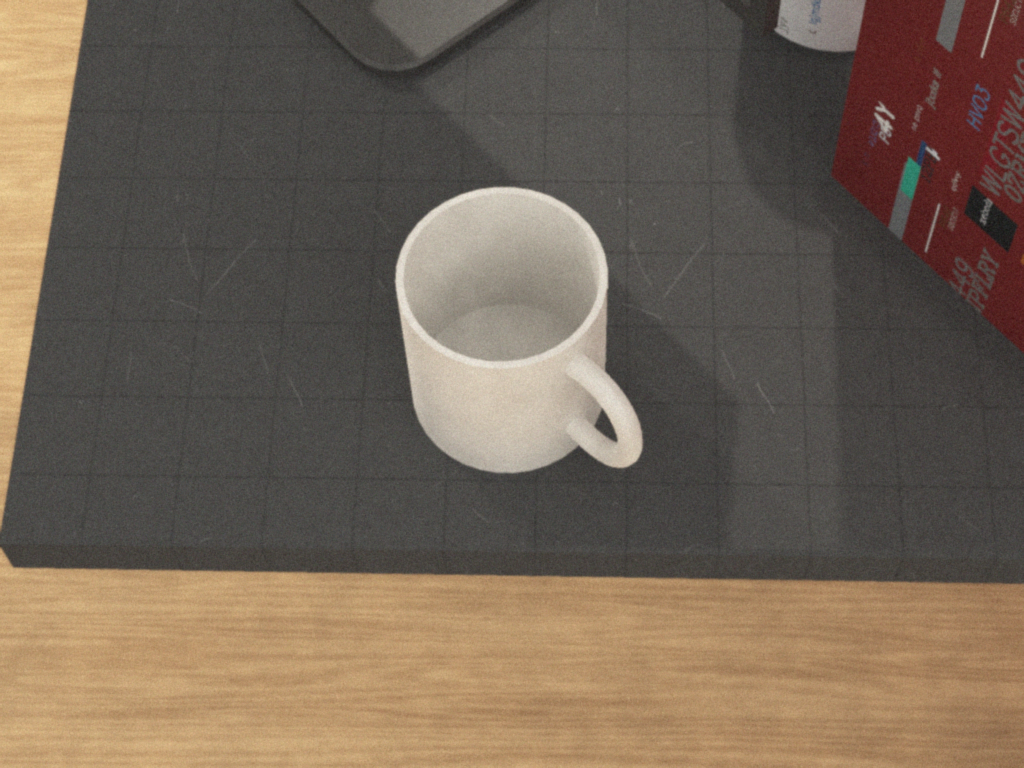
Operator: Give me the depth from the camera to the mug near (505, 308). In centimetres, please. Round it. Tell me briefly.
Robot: It's 89 cm away.
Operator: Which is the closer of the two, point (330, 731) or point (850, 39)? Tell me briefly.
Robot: Closer: point (850, 39)
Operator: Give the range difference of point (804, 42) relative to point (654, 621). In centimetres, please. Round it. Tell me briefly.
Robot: Close to -54 cm.
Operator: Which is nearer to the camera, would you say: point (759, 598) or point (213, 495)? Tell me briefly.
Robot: That would be point (213, 495).
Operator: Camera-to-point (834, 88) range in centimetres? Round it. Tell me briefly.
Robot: 94 cm or so.
